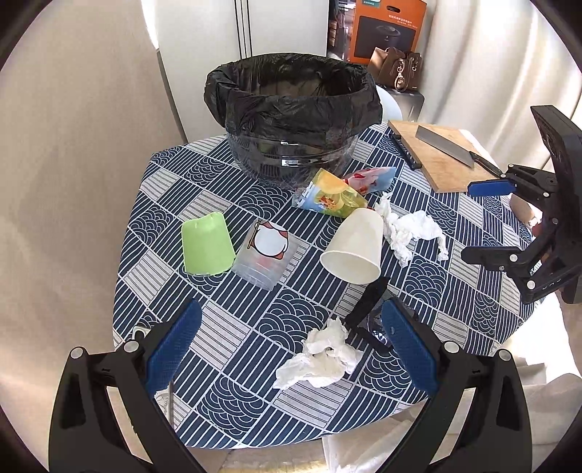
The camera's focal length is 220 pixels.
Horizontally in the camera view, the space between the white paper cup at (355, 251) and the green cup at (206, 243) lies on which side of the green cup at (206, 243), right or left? right
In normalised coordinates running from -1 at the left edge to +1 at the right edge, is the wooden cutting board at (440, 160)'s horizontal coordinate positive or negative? positive
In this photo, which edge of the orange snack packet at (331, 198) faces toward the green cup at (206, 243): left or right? left
